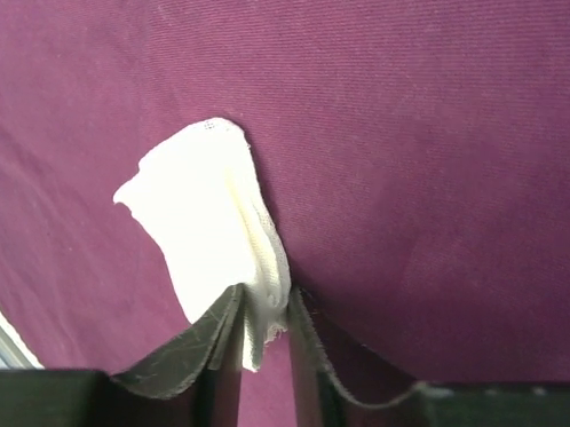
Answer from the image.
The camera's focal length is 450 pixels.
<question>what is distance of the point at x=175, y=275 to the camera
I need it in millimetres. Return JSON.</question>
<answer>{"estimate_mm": 168}</answer>
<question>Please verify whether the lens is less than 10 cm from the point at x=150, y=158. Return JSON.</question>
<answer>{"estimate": false}</answer>
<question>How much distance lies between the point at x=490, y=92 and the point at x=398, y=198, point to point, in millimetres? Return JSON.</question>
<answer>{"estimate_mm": 31}</answer>
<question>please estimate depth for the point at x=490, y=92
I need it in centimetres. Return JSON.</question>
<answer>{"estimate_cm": 8.8}</answer>
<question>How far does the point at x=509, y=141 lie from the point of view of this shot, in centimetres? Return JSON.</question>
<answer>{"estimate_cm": 8.8}</answer>
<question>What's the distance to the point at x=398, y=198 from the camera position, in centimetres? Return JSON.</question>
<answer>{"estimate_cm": 10.9}</answer>
